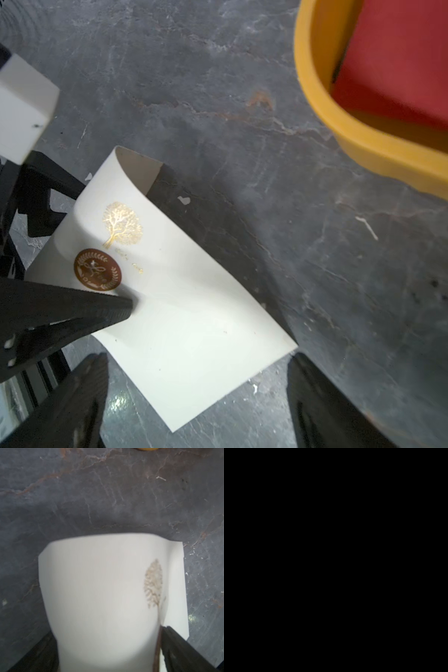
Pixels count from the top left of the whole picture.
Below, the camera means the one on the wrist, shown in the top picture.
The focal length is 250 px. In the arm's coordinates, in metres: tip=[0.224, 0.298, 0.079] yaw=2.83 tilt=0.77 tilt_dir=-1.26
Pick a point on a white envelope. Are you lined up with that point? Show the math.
White envelope: pixel (194, 329)
Going straight down, the gripper lands at: (248, 329)
Gap right in the image: about -0.032 m
Gap up in the image: about -0.003 m
Image right, in the arm's axes = (cos(yaw), sin(yaw)) = (cos(2.83), sin(2.83)) = (-0.952, 0.307)
Image up, in the arm's axes = (-sin(yaw), cos(yaw)) = (-0.307, -0.952)
Move = gap right * image right + gap up * image up = -0.032 * (-0.952, 0.307) + (-0.003) * (-0.307, -0.952) = (0.031, -0.007) m
Target = tip + move = (0.224, 0.298) + (0.031, -0.007) = (0.255, 0.291) m
Length of the move = sqrt(0.031^2 + (-0.007)^2) = 0.032 m
Lined up (within 0.02 m)? 0.032 >= 0.02, so no
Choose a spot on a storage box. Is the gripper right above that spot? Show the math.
Storage box: pixel (406, 163)
Going straight down, the gripper lands at: (248, 329)
Gap right in the image: about 0.069 m
Gap up in the image: about 0.064 m
Image right, in the arm's axes = (cos(yaw), sin(yaw)) = (cos(2.83), sin(2.83)) = (-0.952, 0.307)
Image up, in the arm's axes = (-sin(yaw), cos(yaw)) = (-0.307, -0.952)
Move = gap right * image right + gap up * image up = 0.069 * (-0.952, 0.307) + 0.064 * (-0.307, -0.952) = (-0.085, -0.040) m
Target = tip + move = (0.224, 0.298) + (-0.085, -0.040) = (0.139, 0.258) m
Length of the move = sqrt((-0.085)^2 + (-0.040)^2) = 0.094 m
Lined up (within 0.02 m)? 0.094 >= 0.02, so no
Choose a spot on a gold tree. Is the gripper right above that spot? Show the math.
Gold tree: pixel (122, 222)
Going straight down, the gripper lands at: (248, 329)
Gap right in the image: about -0.060 m
Gap up in the image: about 0.058 m
Image right, in the arm's axes = (cos(yaw), sin(yaw)) = (cos(2.83), sin(2.83)) = (-0.952, 0.307)
Image up, in the arm's axes = (-sin(yaw), cos(yaw)) = (-0.307, -0.952)
Move = gap right * image right + gap up * image up = -0.060 * (-0.952, 0.307) + 0.058 * (-0.307, -0.952) = (0.039, -0.074) m
Target = tip + move = (0.224, 0.298) + (0.039, -0.074) = (0.263, 0.224) m
Length of the move = sqrt(0.039^2 + (-0.074)^2) = 0.084 m
Lined up (within 0.02 m)? 0.084 >= 0.02, so no
